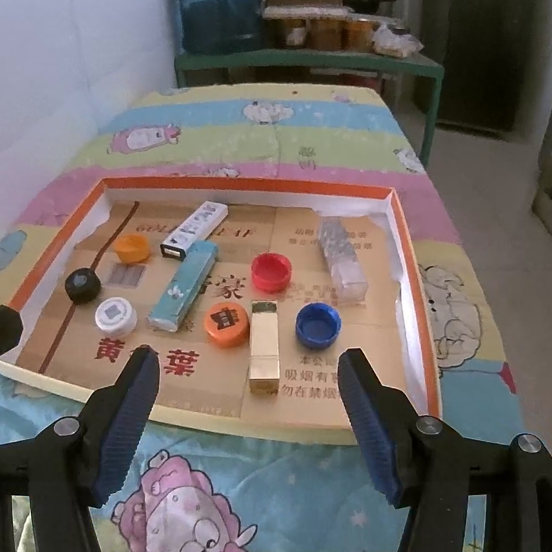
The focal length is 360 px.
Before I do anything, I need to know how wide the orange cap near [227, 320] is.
~2.9 cm.
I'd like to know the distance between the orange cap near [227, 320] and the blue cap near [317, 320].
~6.1 cm.
